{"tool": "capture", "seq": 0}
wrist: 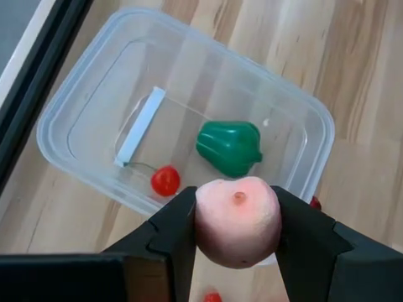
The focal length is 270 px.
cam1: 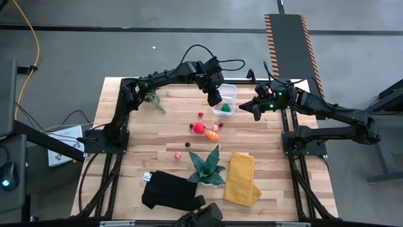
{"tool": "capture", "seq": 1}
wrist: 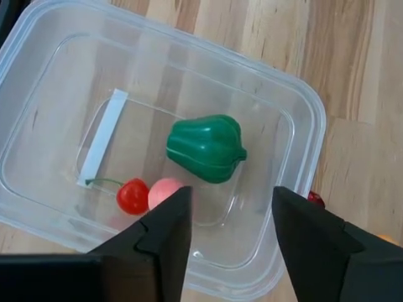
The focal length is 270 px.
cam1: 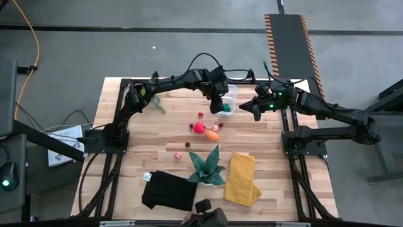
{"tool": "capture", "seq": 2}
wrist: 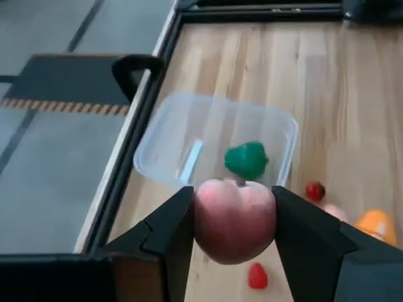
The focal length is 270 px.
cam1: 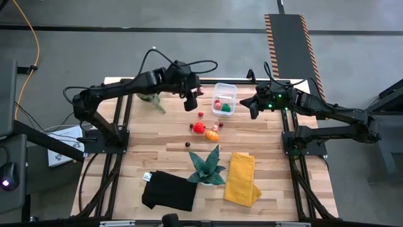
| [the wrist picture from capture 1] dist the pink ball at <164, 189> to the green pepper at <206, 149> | 4.2 centimeters |
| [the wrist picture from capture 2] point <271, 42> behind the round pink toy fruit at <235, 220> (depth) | 40.5 centimeters |
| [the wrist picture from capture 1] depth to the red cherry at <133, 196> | 19.9 centimeters |
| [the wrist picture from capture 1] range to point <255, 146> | 22.8 centimeters |
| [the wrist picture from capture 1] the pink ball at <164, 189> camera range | 19.3 centimeters |
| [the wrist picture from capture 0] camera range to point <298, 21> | 29.7 centimeters |
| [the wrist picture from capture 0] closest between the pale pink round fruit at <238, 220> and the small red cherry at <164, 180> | the pale pink round fruit |
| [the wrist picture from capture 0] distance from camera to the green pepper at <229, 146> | 22.1 centimeters |
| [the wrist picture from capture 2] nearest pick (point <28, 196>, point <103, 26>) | point <28, 196> |
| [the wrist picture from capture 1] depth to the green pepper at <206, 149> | 18.4 centimeters |
